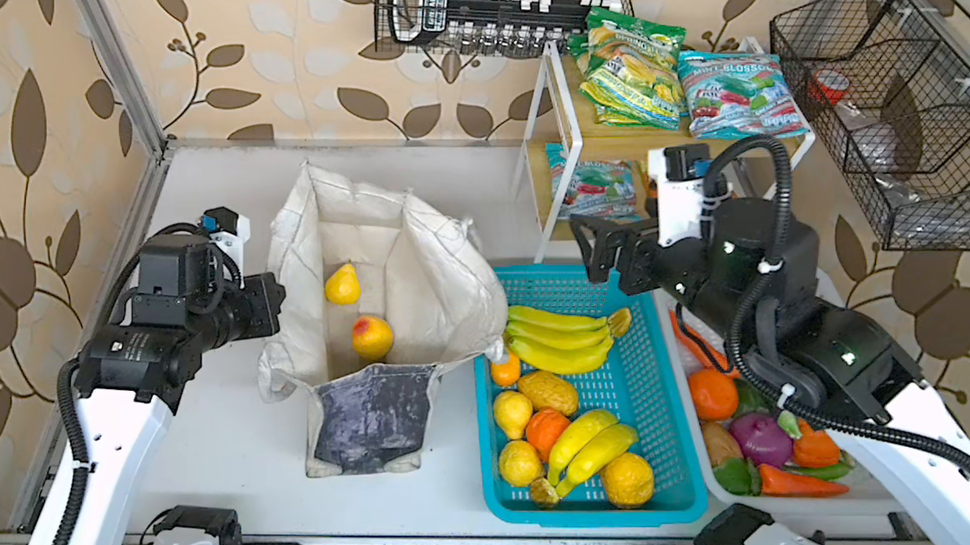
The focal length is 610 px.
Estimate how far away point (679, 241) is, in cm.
56.7
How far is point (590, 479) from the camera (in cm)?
76.5
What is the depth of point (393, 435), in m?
0.75
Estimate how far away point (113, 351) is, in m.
0.50
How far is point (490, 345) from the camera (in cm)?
71.8
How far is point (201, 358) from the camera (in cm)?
55.9
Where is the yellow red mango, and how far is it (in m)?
(372, 337), 0.897 m
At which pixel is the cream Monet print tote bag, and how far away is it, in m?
(432, 273), 0.840 m
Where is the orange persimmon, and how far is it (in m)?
(545, 427), 0.814 m
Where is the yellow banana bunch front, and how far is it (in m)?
(589, 442), 0.786 m
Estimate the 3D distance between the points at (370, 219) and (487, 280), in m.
0.19
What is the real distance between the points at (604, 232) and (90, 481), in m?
0.46
